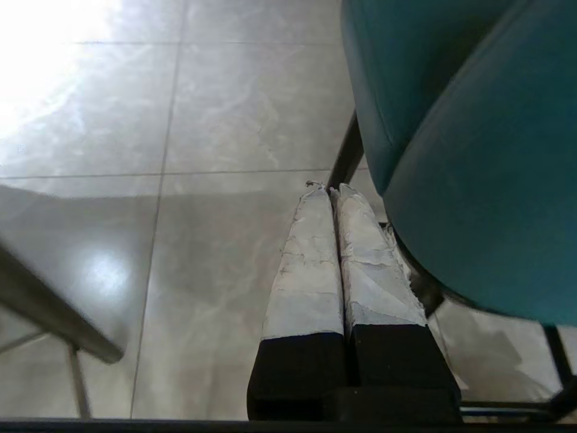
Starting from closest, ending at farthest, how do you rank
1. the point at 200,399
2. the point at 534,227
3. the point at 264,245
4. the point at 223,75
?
the point at 534,227, the point at 200,399, the point at 264,245, the point at 223,75

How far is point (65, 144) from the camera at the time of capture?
1.025 metres

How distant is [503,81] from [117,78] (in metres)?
1.264

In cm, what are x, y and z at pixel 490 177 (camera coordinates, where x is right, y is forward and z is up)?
(8.5, 16.2, 1.6)

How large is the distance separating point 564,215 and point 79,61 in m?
1.406

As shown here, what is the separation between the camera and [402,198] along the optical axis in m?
0.238

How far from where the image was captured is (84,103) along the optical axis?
1.118 m

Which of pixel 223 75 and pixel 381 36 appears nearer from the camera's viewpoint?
pixel 381 36

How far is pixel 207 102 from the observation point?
45.47 inches

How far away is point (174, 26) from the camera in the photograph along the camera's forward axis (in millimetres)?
1371

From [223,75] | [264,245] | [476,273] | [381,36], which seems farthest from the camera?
[223,75]

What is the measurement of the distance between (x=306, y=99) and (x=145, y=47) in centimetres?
56.6

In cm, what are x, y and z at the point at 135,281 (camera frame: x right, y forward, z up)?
(-31.7, 81.6, -13.4)

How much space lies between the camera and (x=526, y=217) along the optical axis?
158 mm

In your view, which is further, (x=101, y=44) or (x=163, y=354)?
(x=101, y=44)

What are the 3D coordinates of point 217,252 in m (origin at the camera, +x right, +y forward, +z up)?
(-0.155, 0.868, -0.081)

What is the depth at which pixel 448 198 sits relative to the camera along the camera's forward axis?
19.5 centimetres

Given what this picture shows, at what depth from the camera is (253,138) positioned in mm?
1081

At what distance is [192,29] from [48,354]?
1116 millimetres

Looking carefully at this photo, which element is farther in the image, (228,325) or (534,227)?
(228,325)

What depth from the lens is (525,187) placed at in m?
0.150

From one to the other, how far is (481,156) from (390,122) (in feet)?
0.367

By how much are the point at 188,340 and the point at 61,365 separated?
0.749 ft
